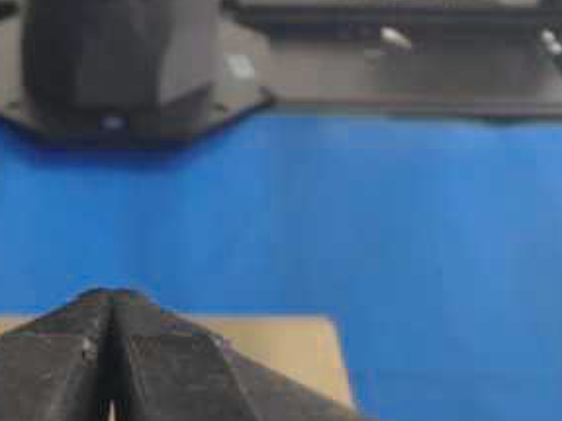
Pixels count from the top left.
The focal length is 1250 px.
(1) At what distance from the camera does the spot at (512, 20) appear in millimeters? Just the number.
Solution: 1015
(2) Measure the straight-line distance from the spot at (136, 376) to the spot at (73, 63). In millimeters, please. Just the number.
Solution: 658
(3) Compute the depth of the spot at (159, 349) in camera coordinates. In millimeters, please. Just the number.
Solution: 132
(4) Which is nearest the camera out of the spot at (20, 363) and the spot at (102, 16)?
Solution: spot at (20, 363)
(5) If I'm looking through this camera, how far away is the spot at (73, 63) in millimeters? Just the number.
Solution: 763
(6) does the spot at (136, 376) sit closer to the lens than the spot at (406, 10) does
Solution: Yes
